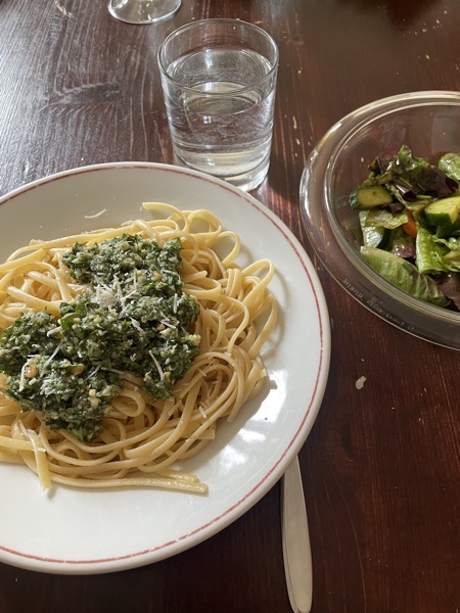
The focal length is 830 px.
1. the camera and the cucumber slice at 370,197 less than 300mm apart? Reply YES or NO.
NO
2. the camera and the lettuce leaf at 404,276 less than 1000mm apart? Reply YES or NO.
YES
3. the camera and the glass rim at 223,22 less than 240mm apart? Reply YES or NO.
NO
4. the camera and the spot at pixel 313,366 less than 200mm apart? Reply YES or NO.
NO
